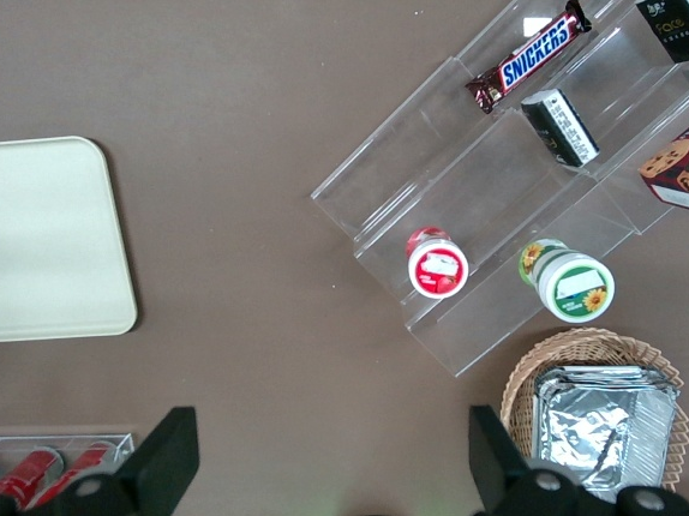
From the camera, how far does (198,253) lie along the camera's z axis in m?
0.610

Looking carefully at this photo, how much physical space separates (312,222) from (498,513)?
20.10 inches

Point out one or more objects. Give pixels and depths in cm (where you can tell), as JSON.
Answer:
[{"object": "clear stepped stand", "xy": [515, 190]}, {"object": "foil container", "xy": [599, 424], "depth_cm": 57.2}, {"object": "tray", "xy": [41, 240]}]

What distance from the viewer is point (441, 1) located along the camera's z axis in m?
0.511

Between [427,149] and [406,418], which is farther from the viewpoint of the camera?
[406,418]

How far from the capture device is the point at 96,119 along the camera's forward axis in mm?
574

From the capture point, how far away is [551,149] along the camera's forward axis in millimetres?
461

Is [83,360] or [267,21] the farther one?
[83,360]

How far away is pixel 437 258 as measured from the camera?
0.382 m

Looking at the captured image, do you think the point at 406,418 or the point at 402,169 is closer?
the point at 402,169

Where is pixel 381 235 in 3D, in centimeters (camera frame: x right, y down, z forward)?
(4.4, -2.7, 56.7)

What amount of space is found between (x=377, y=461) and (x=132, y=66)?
0.592 meters

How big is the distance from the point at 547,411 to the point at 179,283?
48.6cm

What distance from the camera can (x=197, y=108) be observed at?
0.562 meters

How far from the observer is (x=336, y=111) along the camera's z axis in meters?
0.550

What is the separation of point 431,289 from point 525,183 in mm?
252

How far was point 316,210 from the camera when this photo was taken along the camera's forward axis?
0.584 meters

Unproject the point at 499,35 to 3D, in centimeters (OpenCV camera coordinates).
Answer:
(17.1, -24.5, 51.2)
